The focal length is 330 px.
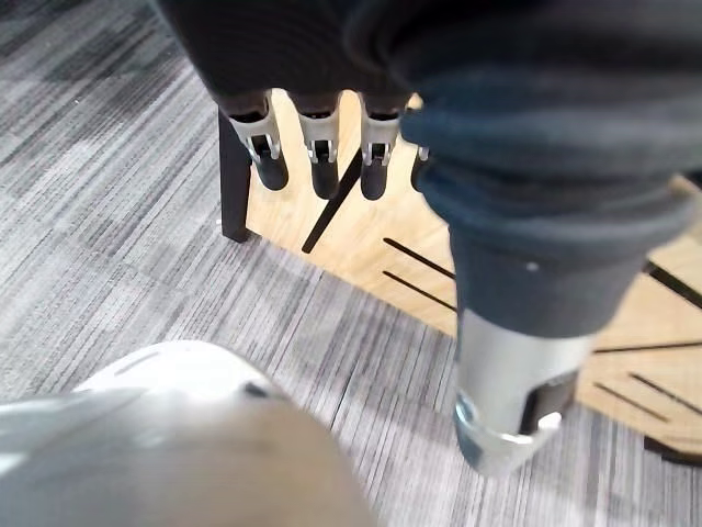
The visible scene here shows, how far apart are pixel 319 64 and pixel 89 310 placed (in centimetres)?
61.7

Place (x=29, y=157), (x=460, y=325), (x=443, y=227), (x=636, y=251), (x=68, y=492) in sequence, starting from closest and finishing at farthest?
(x=636, y=251) < (x=460, y=325) < (x=68, y=492) < (x=443, y=227) < (x=29, y=157)

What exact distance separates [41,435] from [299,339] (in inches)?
18.61

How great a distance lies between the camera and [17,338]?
1.567 ft

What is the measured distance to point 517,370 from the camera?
7.6cm

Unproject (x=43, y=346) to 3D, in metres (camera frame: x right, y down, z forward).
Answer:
(-0.468, 0.109, 0.486)

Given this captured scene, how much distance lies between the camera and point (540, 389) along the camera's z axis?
77 mm

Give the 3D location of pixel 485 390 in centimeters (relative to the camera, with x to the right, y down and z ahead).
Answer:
(3.1, 2.9, 8.2)

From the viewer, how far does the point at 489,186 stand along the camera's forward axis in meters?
0.06

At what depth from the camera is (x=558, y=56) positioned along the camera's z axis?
0.05 meters

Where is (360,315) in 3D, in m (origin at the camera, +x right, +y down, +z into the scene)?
(0.001, 0.087, 0.677)

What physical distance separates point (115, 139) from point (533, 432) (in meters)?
0.79

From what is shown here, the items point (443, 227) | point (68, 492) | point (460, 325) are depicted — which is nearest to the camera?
point (460, 325)

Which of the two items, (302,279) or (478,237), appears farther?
(302,279)

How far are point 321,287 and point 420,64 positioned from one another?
2.028ft

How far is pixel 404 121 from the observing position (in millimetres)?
71

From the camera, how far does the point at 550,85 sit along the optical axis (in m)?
0.05

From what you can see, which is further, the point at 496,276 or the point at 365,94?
the point at 365,94

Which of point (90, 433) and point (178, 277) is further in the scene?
point (178, 277)

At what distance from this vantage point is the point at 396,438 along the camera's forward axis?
2.068ft

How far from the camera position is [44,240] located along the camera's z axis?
1.734 ft

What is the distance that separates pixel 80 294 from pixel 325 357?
410 mm
